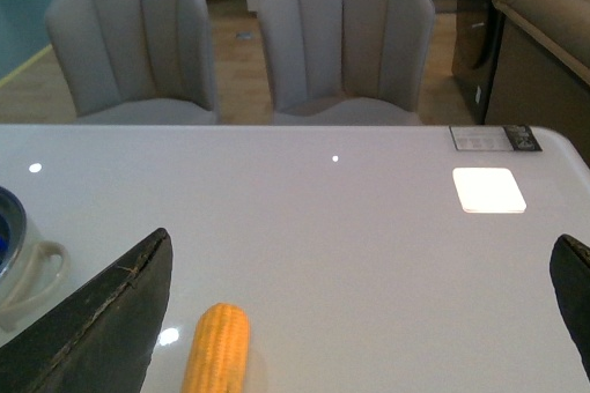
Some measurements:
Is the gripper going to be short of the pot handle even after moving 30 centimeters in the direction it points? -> No.
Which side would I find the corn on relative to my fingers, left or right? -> Left.
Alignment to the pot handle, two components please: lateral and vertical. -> Left by 24.8 centimeters / down by 21.7 centimeters.
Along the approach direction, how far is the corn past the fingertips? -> 16.1 centimeters.
